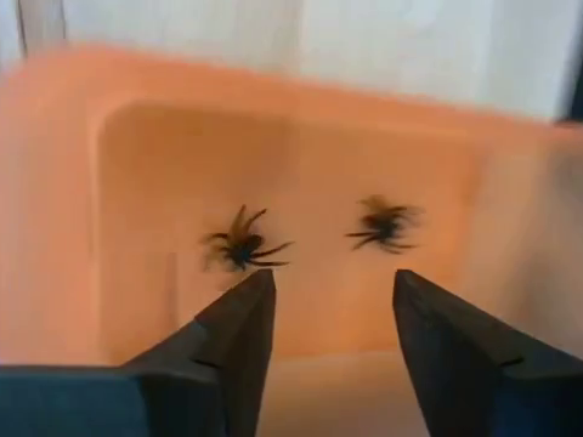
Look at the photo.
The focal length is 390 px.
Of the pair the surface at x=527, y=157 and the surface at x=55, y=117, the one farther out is the surface at x=527, y=157.
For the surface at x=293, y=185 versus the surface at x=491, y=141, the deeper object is the surface at x=491, y=141.
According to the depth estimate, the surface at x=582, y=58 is 8 inches from the camera.
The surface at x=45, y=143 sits 5 inches from the camera.
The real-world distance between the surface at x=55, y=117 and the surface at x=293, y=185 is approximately 4 inches.
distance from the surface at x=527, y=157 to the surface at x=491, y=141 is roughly 1 inch
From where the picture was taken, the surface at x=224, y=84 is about 6 inches away.
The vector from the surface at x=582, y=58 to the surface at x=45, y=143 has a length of 10 inches.
